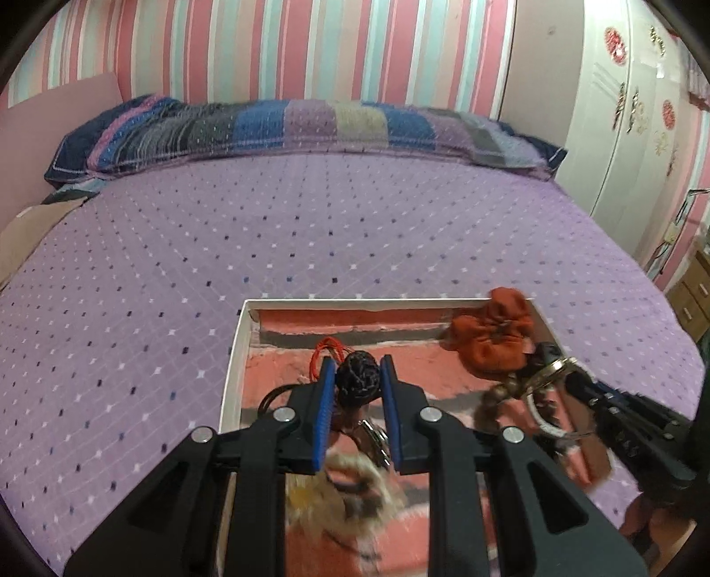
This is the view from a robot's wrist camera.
Please report the distance between the lens and pixel (x=575, y=227).
a) 0.594 m b) 0.241 m c) 0.378 m d) 0.933 m
a)
What distance separates pixel (x=169, y=115) from the camera?
a) 0.835 m b) 0.573 m
a)
Figure out whether pixel (x=188, y=411) or pixel (x=334, y=268) is nearer the camera.
a) pixel (x=334, y=268) b) pixel (x=188, y=411)
b)
From where this photo was taken, how far away is pixel (x=246, y=112)?
a) 0.724 m b) 1.434 m c) 2.843 m
a)
pixel (x=237, y=262) or pixel (x=558, y=199) nearer to camera
a) pixel (x=237, y=262) b) pixel (x=558, y=199)
a)
Roughly how far is pixel (x=169, y=115) from pixel (x=558, y=199) in the actual scene?
a) 7.599 m b) 1.672 m c) 3.564 m
b)
Roughly how far is pixel (x=237, y=262) from pixel (x=334, y=268) in the actual scene?
a) 0.131 m b) 0.520 m c) 0.261 m
a)
Length of the straight line joining pixel (x=575, y=227) and pixel (x=188, y=411)?
a) 1.704 m b) 0.934 m
b)
